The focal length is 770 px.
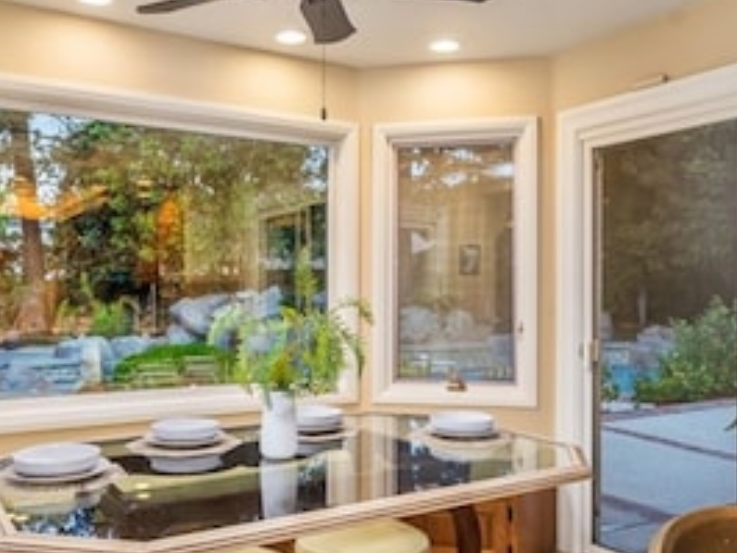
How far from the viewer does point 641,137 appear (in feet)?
12.3

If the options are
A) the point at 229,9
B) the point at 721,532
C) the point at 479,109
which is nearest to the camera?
the point at 721,532

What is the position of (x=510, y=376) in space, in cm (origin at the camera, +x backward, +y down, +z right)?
(-420, 55, 76)

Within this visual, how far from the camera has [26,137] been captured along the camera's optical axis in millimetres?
3512

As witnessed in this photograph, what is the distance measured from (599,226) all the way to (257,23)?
6.50 feet

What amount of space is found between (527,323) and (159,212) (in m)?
1.99

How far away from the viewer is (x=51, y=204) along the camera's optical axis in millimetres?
3584

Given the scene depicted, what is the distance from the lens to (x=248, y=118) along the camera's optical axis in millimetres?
3977

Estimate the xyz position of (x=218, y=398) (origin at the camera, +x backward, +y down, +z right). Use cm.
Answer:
(-391, 63, -77)

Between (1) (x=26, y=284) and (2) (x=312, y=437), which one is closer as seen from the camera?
(2) (x=312, y=437)

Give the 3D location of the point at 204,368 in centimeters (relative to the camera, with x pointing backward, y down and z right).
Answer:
(-398, 48, -86)

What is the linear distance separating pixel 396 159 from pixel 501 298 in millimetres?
970

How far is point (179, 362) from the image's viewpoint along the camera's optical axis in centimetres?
393

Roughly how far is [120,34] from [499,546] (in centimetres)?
305

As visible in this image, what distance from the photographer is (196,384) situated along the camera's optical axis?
3.94 metres

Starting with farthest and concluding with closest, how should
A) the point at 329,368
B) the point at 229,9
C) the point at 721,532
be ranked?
the point at 229,9
the point at 329,368
the point at 721,532

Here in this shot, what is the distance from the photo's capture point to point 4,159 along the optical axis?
3451 mm

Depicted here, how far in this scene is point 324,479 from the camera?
234 cm

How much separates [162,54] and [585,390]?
2707mm

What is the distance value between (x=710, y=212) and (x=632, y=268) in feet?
1.55

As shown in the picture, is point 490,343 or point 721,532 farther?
point 490,343

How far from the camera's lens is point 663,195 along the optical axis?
148 inches
